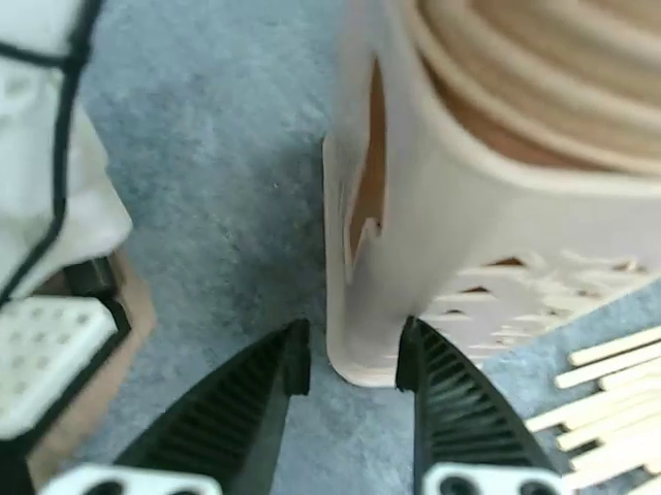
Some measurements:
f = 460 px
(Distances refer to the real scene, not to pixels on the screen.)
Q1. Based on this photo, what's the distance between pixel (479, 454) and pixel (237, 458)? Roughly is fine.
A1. 0.04 meters

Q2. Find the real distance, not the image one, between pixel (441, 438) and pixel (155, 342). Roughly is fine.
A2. 0.16 meters

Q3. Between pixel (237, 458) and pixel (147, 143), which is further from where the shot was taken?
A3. pixel (147, 143)

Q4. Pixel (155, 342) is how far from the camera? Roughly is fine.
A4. 0.21 meters

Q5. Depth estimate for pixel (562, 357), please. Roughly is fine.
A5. 0.23 meters

